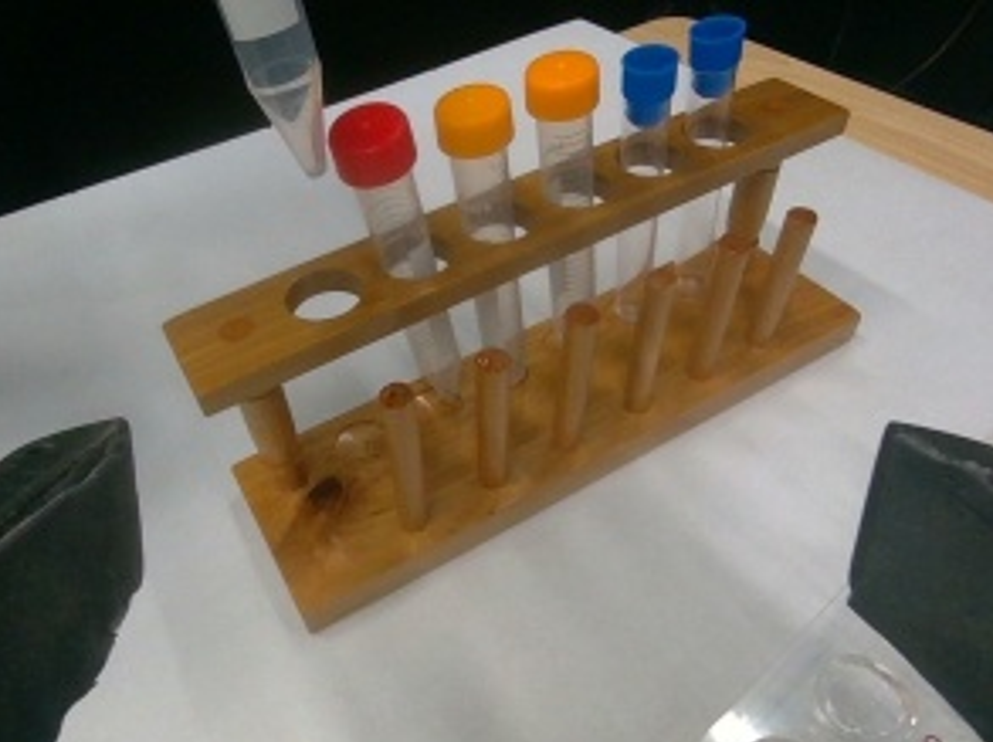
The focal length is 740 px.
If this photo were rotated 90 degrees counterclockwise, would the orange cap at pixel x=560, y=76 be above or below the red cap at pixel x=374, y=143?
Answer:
above
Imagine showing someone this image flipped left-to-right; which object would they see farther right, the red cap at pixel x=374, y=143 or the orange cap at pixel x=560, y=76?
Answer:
the red cap
